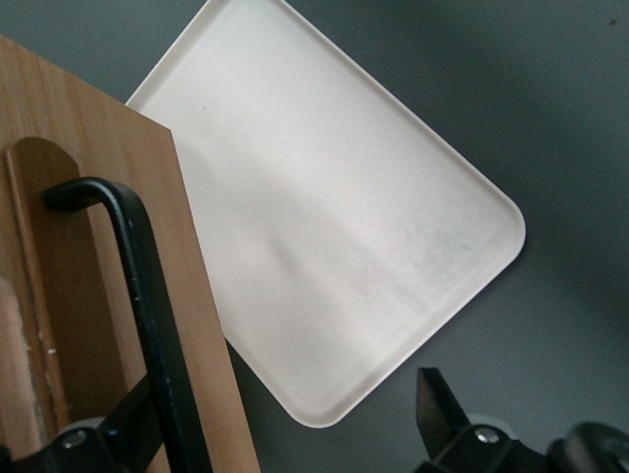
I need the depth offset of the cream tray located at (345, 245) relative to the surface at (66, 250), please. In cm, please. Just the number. 23.1
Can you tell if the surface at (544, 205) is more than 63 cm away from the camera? nope
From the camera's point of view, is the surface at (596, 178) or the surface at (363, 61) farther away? surface at (363, 61)
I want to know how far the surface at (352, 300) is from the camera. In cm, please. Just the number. 37.4
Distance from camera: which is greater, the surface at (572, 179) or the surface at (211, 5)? surface at (211, 5)
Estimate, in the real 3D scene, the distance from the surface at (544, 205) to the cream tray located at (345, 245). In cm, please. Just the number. 17.0
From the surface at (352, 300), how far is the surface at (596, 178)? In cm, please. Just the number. 22.3
